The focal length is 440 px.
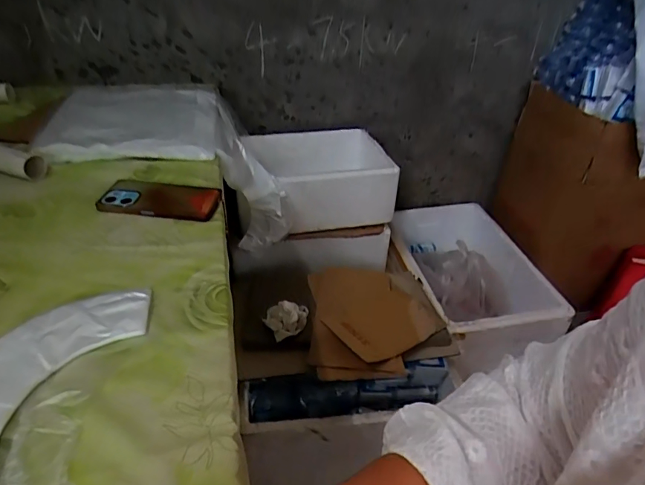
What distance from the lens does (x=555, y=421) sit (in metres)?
0.291

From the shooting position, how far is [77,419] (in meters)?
0.371

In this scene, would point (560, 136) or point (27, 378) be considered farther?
point (560, 136)

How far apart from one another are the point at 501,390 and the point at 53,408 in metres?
0.370

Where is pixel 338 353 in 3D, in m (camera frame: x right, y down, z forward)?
(0.029, 0.204, 0.816)

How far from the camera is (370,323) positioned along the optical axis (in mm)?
867

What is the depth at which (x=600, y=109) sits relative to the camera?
113.6 centimetres

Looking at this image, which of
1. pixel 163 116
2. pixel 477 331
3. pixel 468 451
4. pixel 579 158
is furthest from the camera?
pixel 579 158

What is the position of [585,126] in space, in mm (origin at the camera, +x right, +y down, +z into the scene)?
(686, -303, 1156)

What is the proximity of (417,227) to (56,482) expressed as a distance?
4.309 ft

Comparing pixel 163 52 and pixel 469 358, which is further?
pixel 469 358

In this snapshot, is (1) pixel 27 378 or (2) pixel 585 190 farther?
(2) pixel 585 190

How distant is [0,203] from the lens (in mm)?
608

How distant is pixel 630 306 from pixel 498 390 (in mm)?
130

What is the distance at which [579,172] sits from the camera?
123.0 centimetres

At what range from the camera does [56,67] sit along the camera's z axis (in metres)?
0.941

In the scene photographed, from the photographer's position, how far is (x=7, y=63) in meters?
0.924

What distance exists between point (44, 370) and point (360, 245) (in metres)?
0.800

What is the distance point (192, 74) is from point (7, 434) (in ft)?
2.770

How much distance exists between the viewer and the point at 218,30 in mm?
953

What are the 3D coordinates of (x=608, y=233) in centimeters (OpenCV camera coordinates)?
(82.9, -2.5, 128.7)

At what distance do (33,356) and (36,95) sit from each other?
68.1 centimetres

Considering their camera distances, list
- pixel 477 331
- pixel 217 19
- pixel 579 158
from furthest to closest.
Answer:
1. pixel 579 158
2. pixel 477 331
3. pixel 217 19
